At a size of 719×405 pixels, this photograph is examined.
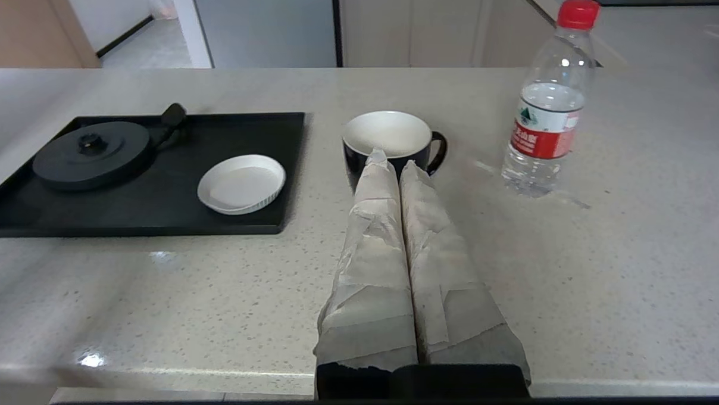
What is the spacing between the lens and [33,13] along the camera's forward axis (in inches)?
93.32

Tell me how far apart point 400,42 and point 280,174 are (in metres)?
1.530

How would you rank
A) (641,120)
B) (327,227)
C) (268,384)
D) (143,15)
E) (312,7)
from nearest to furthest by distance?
(268,384), (327,227), (641,120), (312,7), (143,15)

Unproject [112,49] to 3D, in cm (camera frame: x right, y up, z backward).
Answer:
(-209.0, 129.4, -330.3)

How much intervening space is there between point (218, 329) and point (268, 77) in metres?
0.477

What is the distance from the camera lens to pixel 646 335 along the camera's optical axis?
1.062 ft

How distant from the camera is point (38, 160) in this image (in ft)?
1.619

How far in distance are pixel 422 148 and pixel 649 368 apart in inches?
10.25

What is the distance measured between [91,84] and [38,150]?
0.718ft

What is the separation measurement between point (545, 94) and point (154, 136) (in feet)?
1.650

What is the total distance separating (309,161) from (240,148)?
0.103 meters

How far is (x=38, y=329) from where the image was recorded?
13.47 inches

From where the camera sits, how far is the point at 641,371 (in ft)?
0.992

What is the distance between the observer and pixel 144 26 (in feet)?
12.235

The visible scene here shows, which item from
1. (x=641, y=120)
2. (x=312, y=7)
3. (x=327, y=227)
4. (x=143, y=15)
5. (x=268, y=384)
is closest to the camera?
(x=268, y=384)

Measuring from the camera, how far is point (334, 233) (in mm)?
413

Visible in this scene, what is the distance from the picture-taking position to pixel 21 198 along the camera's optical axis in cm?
46.4

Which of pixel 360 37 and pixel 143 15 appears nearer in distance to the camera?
pixel 360 37

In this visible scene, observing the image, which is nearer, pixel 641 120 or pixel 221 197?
pixel 221 197

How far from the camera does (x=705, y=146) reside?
0.510m

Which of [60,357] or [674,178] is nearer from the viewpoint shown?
[60,357]

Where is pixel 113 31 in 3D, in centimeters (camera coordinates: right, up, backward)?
(-210.9, 146.5, -334.9)

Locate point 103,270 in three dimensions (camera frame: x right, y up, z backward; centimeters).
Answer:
(-25.4, -6.8, -38.6)
